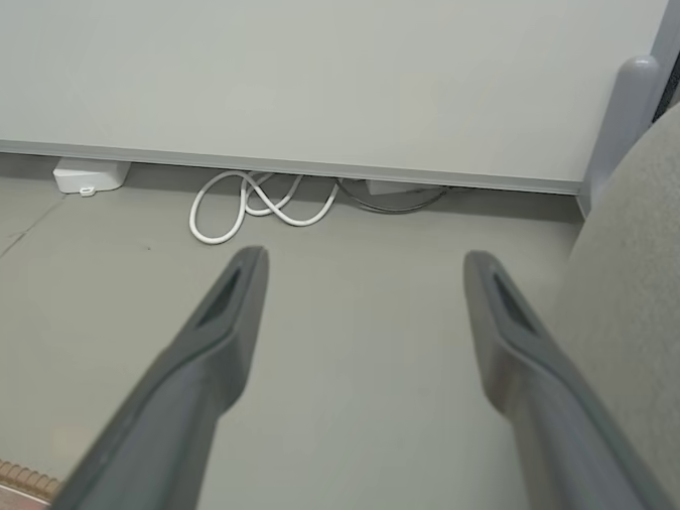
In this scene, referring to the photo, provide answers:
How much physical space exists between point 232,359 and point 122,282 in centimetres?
58.3

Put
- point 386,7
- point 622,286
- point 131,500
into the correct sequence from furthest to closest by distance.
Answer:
point 386,7 > point 622,286 > point 131,500

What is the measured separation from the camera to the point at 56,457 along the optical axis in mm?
457

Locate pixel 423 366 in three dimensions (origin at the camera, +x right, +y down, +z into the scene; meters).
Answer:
(0.085, 0.115, 0.510)

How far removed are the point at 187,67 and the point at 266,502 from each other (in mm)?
479

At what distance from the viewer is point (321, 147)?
63.5 centimetres

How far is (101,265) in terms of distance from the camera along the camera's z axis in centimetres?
63.5

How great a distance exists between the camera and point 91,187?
2.452 feet

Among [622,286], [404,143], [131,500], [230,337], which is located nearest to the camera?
[131,500]

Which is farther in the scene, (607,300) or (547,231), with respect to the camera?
(547,231)

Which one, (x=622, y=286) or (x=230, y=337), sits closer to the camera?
(x=230, y=337)

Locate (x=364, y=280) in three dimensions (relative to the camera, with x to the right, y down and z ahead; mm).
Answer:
(28, 31, 601)

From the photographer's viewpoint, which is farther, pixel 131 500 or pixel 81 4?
pixel 81 4

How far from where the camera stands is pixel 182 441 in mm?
70

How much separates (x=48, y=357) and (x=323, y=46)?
44.5 cm

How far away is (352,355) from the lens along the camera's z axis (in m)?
0.53

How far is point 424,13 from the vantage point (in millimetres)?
500

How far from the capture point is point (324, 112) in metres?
0.60

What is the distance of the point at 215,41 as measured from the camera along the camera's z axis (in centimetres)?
56.3

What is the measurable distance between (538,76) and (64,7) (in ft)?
1.78

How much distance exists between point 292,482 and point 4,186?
65.3 cm

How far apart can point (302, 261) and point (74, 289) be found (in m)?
0.27

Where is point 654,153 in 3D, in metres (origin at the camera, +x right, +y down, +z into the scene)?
(0.177, -0.057, 0.266)
